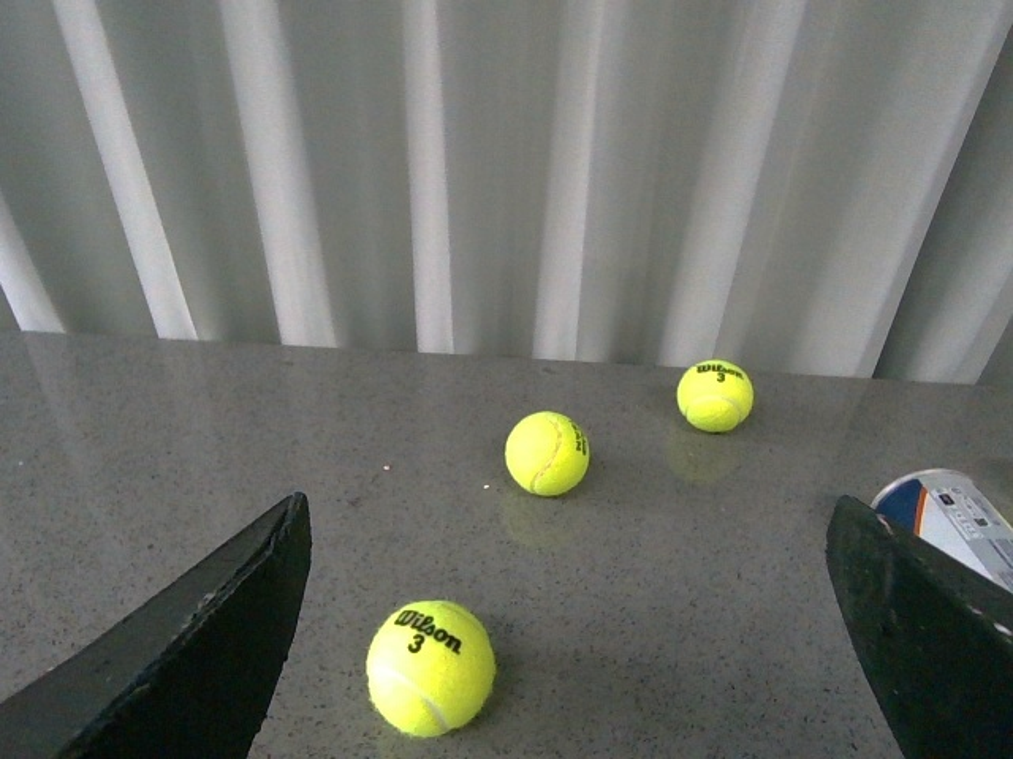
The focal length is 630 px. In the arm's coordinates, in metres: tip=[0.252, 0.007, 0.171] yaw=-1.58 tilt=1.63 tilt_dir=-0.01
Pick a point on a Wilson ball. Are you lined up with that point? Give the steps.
Wilson ball: pixel (429, 669)
Where the gripper would land, going straight down: below the picture
Error right in the picture ≈ -0.040 m
Error up in the picture ≈ 0.139 m
Picture right, in the arm's axes = (cos(yaw), sin(yaw)) = (cos(-1.58), sin(-1.58)) = (-0.009, -1.000)
Picture up, in the arm's axes = (-sin(yaw), cos(yaw)) = (1.000, -0.009)
Move = error right · picture right + error up · picture up = -0.040 · (-0.009, -1.000) + 0.139 · (1.000, -0.009) = (0.139, 0.039) m
New position = tip + move = (0.252, 0.007) + (0.139, 0.039) = (0.391, 0.046) m
Length of the move = √(0.139² + 0.039²) = 0.144 m
Lined up (within 0.02 m)? 0.144 ≥ 0.02, so no
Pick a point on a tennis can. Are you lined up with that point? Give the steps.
Tennis can: pixel (950, 513)
Where the gripper would land, going straight down: below the picture
Error right in the picture ≈ 0.270 m
Error up in the picture ≈ 0.229 m
Picture right, in the arm's axes = (cos(yaw), sin(yaw)) = (cos(-1.58), sin(-1.58)) = (-0.009, -1.000)
Picture up, in the arm's axes = (-sin(yaw), cos(yaw)) = (1.000, -0.009)
Move = error right · picture right + error up · picture up = 0.270 · (-0.009, -1.000) + 0.229 · (1.000, -0.009) = (0.227, -0.272) m
New position = tip + move = (0.252, 0.007) + (0.227, -0.272) = (0.479, -0.265) m
Length of the move = √(0.227² + (-0.272)²) = 0.354 m
Lined up (within 0.02 m)? 0.354 ≥ 0.02, so no
